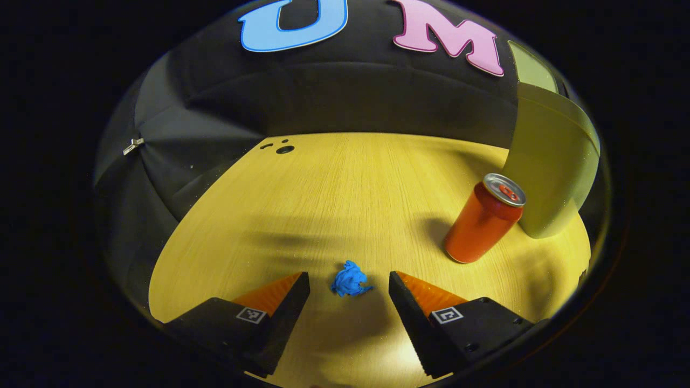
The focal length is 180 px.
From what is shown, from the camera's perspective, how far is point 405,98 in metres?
0.38

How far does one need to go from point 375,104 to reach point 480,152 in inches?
15.63

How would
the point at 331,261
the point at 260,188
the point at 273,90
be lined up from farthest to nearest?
the point at 273,90 → the point at 260,188 → the point at 331,261

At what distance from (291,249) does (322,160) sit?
254 mm

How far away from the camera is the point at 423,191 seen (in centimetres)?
29.5

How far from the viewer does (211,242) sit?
0.688ft

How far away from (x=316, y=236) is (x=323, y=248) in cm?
2.3

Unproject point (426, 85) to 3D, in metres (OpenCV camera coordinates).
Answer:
(0.218, -0.350, 0.329)

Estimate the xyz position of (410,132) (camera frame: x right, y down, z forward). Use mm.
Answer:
(204, -244, 479)

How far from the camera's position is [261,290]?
101 mm

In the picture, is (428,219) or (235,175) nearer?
(428,219)

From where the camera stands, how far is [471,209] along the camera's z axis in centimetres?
14.7

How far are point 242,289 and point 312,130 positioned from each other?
507 millimetres

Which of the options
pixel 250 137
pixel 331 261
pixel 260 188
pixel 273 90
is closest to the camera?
pixel 331 261

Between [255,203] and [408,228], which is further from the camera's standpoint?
[255,203]

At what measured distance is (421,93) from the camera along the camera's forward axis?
35.3 cm

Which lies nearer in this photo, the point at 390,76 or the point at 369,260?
the point at 369,260

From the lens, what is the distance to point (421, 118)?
425 millimetres

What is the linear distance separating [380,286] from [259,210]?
0.23 m

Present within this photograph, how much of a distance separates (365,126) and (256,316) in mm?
540

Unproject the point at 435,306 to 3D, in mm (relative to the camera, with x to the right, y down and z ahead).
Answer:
(57, 76, 79)

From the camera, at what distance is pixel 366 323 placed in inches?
5.22

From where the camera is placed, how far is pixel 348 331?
0.413 feet
